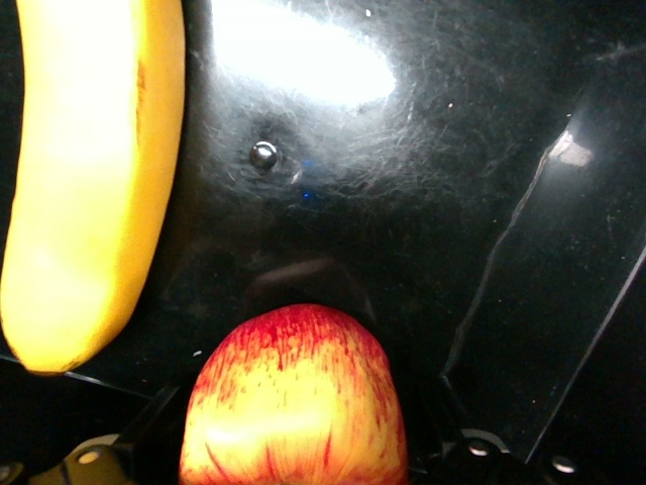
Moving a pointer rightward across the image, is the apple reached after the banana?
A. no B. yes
B
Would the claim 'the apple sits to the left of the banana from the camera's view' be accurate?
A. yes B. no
B
